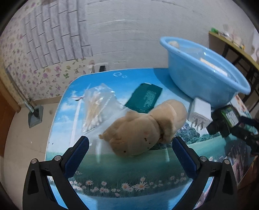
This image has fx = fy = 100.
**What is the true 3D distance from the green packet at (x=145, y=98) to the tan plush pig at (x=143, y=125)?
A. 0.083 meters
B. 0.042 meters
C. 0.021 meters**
A

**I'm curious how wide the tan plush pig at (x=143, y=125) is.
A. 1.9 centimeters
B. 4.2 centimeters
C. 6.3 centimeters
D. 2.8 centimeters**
B

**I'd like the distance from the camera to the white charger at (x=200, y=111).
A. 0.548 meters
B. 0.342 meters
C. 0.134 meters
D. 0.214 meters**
C

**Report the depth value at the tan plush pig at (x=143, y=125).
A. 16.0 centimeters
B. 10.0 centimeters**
B

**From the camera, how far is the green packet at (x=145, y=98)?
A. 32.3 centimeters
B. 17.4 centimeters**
B

